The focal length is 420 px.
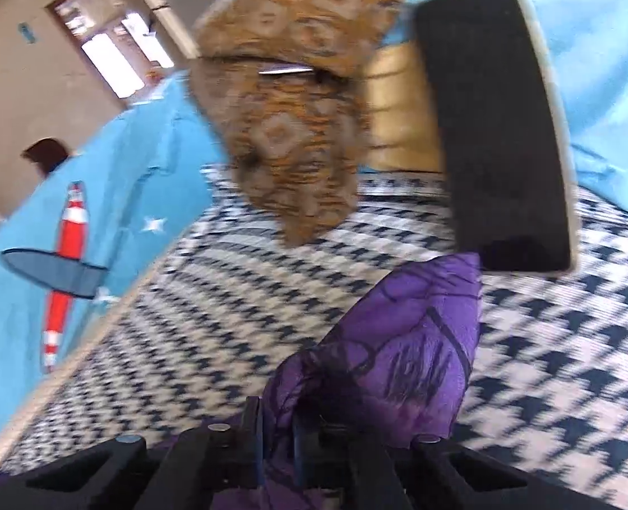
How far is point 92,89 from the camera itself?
3.20 metres

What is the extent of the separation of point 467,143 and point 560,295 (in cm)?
8.5

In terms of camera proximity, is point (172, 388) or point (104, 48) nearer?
point (172, 388)

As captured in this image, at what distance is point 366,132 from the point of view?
10.99 inches

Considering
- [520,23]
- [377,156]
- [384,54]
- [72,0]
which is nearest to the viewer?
[520,23]

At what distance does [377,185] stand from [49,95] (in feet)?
12.72

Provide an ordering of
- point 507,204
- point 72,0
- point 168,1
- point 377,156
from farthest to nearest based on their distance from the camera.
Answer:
1. point 72,0
2. point 168,1
3. point 377,156
4. point 507,204

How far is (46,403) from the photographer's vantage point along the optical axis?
1.108 feet

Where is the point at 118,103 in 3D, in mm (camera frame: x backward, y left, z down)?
(-3361, 1730, -1440)

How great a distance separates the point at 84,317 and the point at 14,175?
3.74 metres

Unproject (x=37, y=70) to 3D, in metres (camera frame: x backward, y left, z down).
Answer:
(-2.907, 2.394, -1.772)

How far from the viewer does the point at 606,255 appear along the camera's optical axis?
0.567ft

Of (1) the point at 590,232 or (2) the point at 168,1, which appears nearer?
(1) the point at 590,232

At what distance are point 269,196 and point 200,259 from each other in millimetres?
136

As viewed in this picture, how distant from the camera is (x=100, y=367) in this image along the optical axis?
335 mm

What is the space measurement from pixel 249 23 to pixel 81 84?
12.459ft

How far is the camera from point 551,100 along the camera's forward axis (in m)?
0.15

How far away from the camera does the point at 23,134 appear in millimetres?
3009

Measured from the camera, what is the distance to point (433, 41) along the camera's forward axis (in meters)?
0.19

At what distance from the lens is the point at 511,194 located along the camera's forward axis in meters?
0.18

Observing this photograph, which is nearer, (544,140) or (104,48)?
(544,140)

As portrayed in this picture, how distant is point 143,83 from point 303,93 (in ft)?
12.81

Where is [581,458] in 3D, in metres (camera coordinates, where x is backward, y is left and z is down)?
(-0.116, -0.100, 0.068)
